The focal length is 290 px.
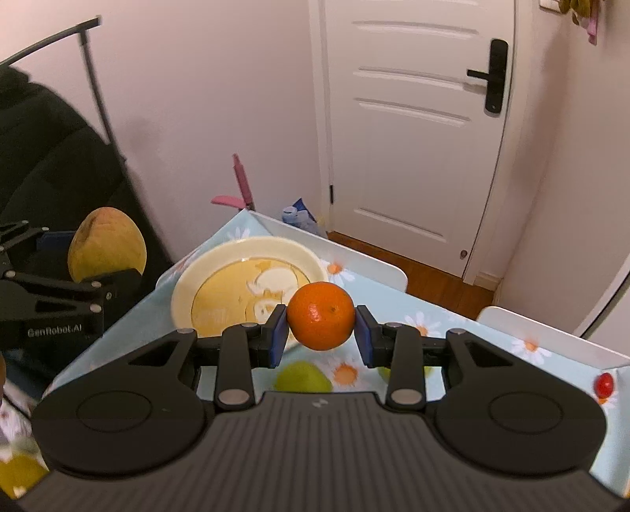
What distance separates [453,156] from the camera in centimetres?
102.9

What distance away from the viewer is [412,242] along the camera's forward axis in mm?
1397

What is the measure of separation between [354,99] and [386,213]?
1.834 feet

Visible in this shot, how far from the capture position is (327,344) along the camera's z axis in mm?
124

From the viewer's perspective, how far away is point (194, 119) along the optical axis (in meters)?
0.78

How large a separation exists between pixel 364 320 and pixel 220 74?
940 millimetres

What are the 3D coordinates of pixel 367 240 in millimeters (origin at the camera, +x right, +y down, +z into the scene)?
(254, -26, 1572)

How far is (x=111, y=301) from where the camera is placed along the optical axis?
5.83 inches

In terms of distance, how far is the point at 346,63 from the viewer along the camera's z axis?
104.4 centimetres

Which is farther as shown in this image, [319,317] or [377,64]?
[377,64]

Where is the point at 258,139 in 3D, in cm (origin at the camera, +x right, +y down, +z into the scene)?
(-23.1, -39.7, 104.0)

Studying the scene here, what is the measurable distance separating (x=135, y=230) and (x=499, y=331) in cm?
39.5

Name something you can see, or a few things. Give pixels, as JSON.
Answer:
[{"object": "black coat", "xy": [51, 158]}, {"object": "pale wall", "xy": [583, 158]}]

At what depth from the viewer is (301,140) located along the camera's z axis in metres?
1.25

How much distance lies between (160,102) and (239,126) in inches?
12.68

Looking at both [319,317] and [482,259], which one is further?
[482,259]

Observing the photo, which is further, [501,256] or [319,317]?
[501,256]

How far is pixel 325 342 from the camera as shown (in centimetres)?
12.2
